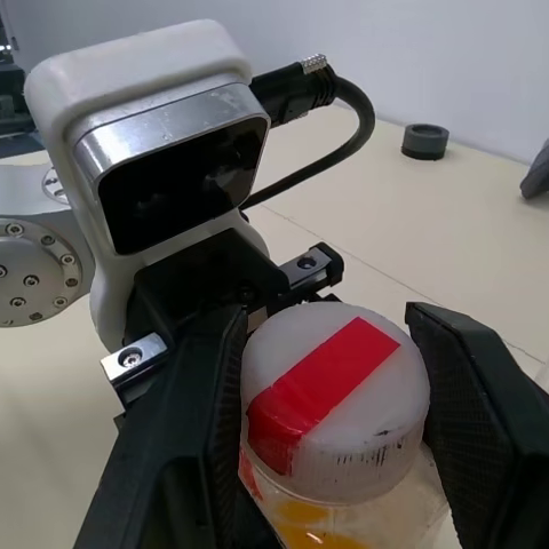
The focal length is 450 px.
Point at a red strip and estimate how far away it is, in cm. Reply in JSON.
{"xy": [291, 406], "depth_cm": 8.3}
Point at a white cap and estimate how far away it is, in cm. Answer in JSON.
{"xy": [336, 383], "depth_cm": 8.5}
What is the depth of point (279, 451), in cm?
8.2
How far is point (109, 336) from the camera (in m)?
0.162
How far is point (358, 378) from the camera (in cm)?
8.6
